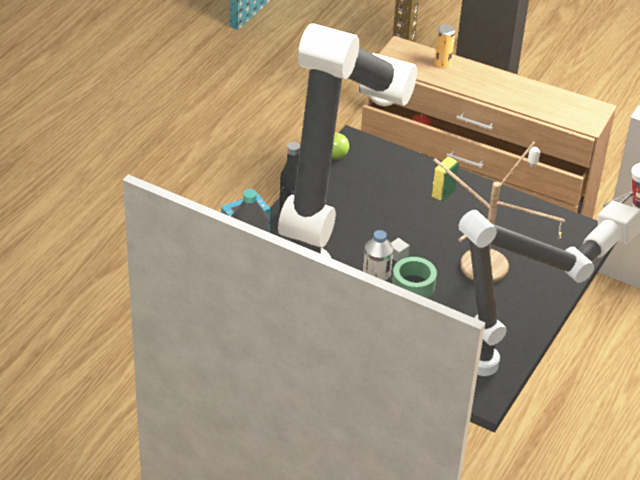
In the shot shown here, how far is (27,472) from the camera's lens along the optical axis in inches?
172.60

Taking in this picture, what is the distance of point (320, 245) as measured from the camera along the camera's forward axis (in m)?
3.638

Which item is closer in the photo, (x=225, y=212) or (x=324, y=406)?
(x=324, y=406)

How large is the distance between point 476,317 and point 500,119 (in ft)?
4.678

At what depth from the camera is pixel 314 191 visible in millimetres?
3579

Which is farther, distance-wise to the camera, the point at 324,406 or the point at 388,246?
the point at 388,246

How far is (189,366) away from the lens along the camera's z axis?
3484 mm

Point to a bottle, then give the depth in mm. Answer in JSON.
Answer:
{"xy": [378, 256], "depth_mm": 3678}

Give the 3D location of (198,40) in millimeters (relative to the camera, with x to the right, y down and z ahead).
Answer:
(-462, -758, 5940)

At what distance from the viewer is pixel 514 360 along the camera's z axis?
3581mm

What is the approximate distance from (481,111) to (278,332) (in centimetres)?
175.0

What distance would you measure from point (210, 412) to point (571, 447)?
55.08 inches

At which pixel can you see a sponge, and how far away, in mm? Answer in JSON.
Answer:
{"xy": [445, 180], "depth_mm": 3722}

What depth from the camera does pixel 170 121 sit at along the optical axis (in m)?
5.570

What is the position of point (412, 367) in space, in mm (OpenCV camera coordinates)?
(183, 253, 3102)

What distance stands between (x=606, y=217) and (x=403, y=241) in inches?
22.10

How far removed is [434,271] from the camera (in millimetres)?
3719

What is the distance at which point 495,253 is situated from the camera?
3.824m
